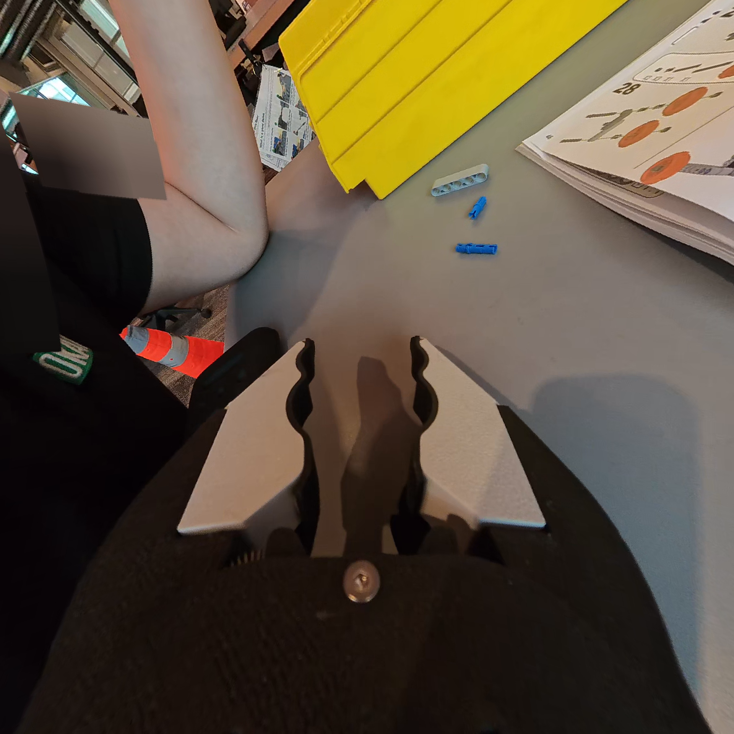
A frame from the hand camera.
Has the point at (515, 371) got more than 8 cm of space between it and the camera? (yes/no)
yes

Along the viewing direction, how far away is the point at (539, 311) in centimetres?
14.6

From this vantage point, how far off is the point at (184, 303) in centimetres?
258.2

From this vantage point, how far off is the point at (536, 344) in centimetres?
14.0

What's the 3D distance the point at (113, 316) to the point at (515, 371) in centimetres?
36.1

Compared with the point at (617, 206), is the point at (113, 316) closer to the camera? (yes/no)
no

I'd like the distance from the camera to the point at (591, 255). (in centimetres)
14.4

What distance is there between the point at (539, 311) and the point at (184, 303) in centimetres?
296.7

